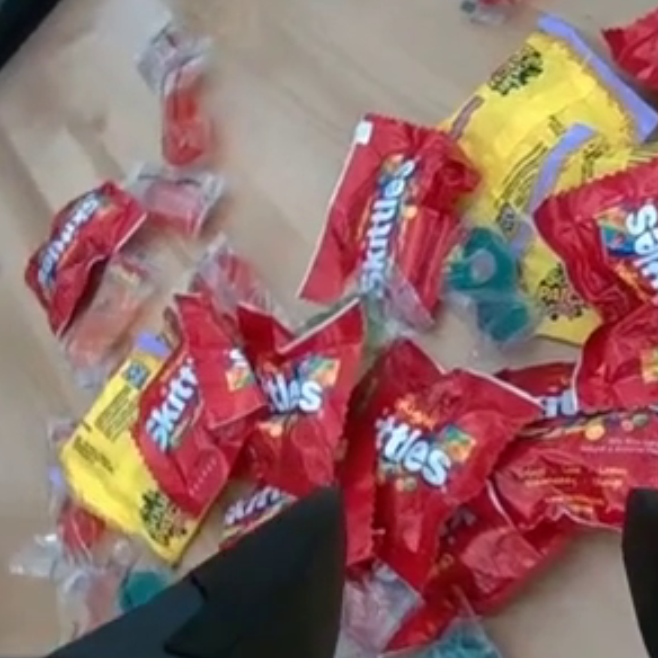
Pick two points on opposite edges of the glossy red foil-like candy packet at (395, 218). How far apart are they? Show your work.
Physical size ≈ 7.3 cm
Endpoints: (369, 297), (425, 130)
Size in pixels = √((425 − 369)² + (297 − 130)²) = 176 px
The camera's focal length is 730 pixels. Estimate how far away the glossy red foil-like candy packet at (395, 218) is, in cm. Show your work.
Depth = focal length × physical size / size in pixels = 730 × 7.3 / 176 = 30.3 cm
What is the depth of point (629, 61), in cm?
26.2
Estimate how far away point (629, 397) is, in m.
0.217
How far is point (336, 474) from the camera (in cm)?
24.7
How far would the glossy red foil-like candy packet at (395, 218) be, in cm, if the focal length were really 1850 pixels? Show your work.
Depth = focal length × physical size / size in pixels = 1850 × 7.3 / 176 = 76.7 cm
